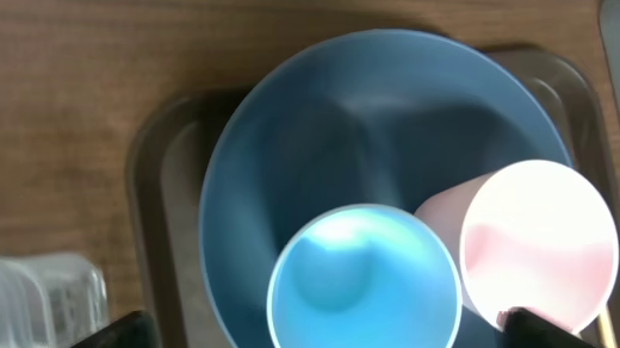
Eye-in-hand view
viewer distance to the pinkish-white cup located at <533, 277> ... 19.1 centimetres
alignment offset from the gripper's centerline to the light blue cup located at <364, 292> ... right 2.2 centimetres, down 8.0 centimetres
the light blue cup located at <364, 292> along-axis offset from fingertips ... 10.7 centimetres
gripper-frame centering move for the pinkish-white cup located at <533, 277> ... right 10.2 centimetres, down 4.9 centimetres
